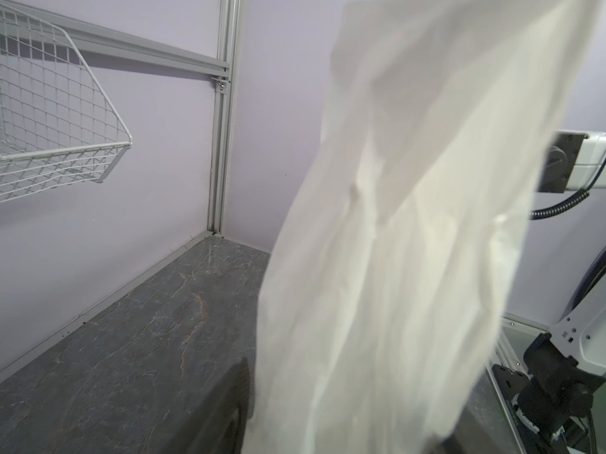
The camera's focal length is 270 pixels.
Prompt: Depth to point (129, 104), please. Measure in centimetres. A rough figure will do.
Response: 48 centimeters

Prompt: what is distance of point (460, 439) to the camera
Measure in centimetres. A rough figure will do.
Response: 6 centimeters

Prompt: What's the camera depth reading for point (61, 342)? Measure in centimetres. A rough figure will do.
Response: 43 centimeters

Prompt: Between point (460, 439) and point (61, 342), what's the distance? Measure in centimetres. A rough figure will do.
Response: 55 centimeters

